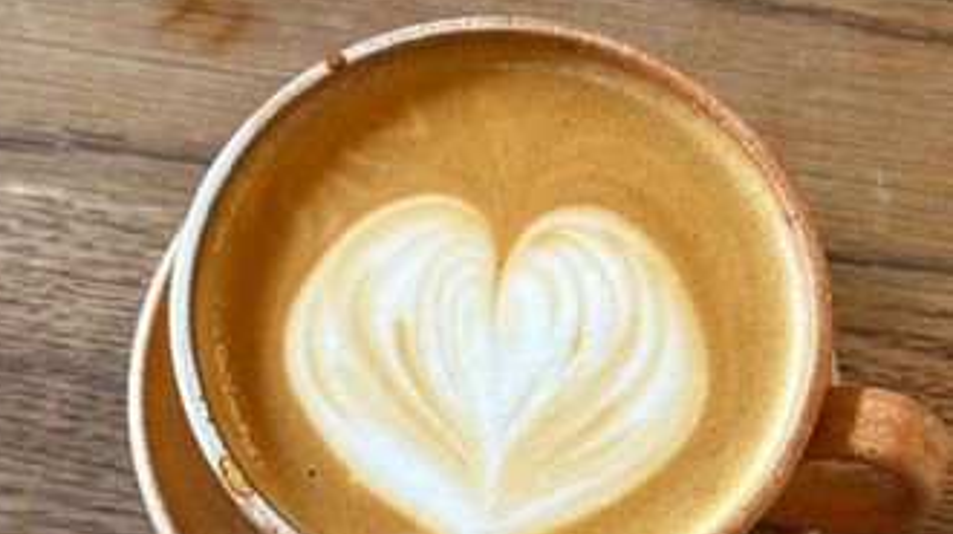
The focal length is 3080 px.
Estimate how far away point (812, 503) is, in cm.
49.4
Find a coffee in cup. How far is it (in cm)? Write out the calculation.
Pixel: (501, 318)
Endpoints: (200, 261), (807, 376)
Size in pixels = √((807 − 200)² + (376 − 261)²) = 618 px
Actual size ≈ 10.0 cm
Distance from the camera = focal length × actual size ÷ size in pixels = 3080 × 10.0 ÷ 618 = 49.8 cm
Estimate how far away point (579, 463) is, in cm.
49.4
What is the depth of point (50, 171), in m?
0.569
